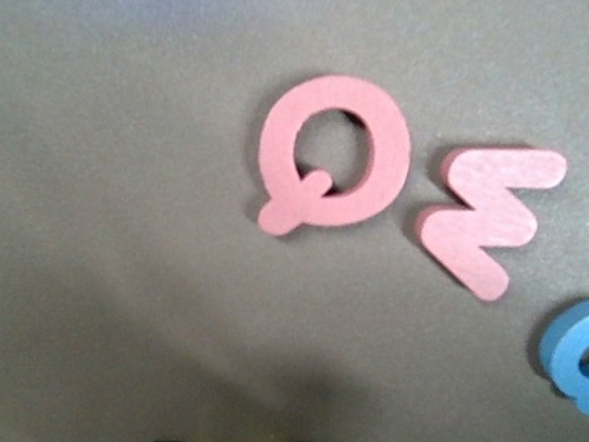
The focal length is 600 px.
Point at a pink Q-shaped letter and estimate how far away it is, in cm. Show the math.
Pixel: (300, 201)
Edges: (259, 156), (409, 156)
Apparent span = 409 − 259 = 150 px
Actual span ≈ 3.2 cm
Distance = focal length × actual span / apparent span = 600 × 3.2 / 150 = 12.8 cm
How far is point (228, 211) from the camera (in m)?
0.137
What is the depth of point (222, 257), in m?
0.140
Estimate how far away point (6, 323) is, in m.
0.145
